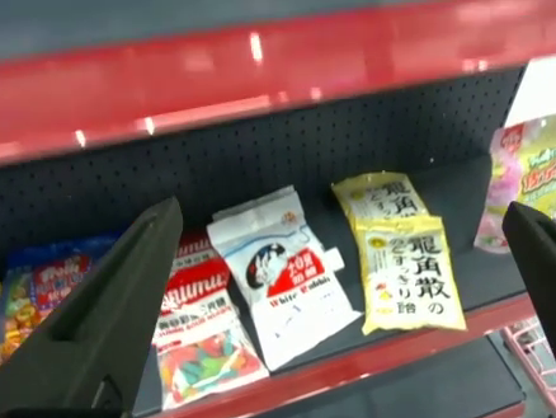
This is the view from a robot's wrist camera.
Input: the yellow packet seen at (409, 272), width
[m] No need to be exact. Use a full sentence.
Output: The estimated width of the yellow packet seen at (409, 272) is 0.12 m.
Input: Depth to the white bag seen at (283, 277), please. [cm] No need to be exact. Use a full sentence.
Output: Seen from the camera, the white bag seen at (283, 277) lies at a depth of 54 cm.
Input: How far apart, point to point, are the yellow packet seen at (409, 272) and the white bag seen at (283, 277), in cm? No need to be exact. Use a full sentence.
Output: The estimated distance from the white bag seen at (283, 277) to the yellow packet seen at (409, 272) is 17 cm.
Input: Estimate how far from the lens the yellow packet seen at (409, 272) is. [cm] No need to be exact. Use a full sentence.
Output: From the viewpoint of this photo, the yellow packet seen at (409, 272) is 56 cm away.
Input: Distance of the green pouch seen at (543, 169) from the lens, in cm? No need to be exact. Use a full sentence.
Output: The green pouch seen at (543, 169) has a depth from the camera of 54 cm.
